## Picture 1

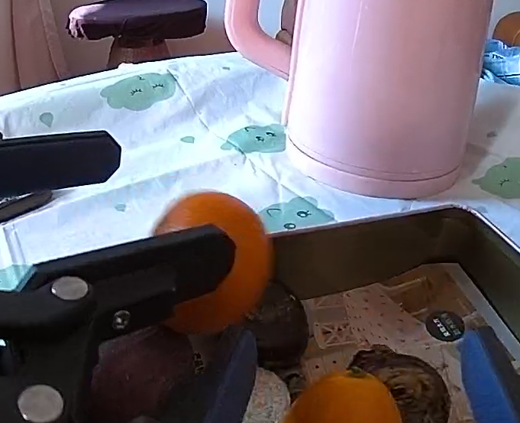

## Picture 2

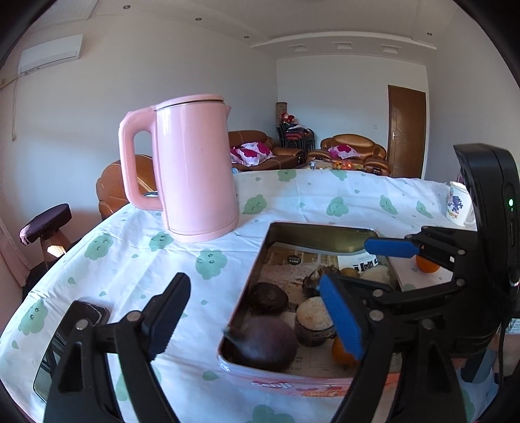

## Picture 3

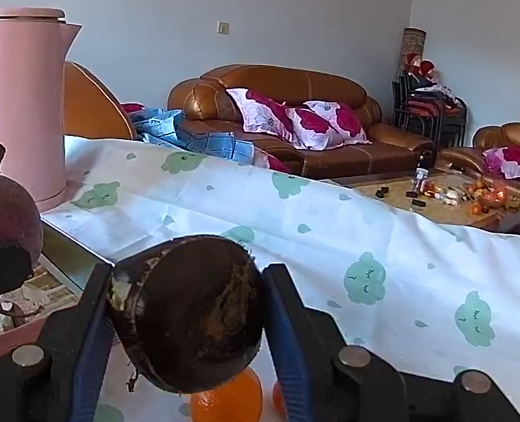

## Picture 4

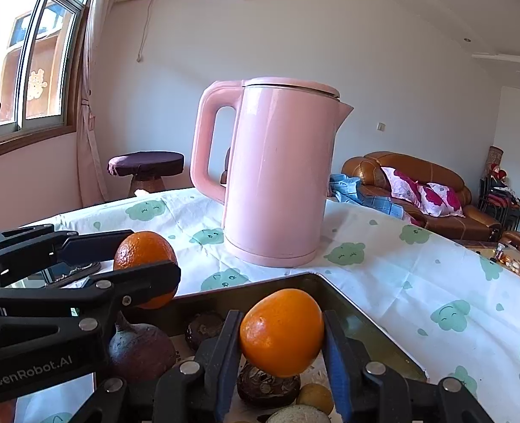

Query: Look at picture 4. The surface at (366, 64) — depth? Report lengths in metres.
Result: Roughly 2.303 m.
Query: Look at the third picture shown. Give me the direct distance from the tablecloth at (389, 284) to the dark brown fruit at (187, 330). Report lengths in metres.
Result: Close to 0.343 m.
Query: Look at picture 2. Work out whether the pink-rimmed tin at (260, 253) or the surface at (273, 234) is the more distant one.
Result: The surface at (273, 234) is more distant.
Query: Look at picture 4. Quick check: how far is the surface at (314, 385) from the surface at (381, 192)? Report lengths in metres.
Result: About 2.261 m apart.
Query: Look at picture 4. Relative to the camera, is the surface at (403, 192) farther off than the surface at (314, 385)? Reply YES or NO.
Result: YES.
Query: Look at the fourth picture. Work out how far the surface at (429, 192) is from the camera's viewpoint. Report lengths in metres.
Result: It's about 2.239 m away.
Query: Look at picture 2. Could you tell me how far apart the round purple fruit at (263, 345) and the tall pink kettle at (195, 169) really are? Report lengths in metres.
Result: Around 0.247 m.
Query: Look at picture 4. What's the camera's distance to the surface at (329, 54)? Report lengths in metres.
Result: Roughly 2.213 m.
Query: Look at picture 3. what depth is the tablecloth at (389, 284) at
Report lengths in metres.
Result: About 0.403 m from the camera.
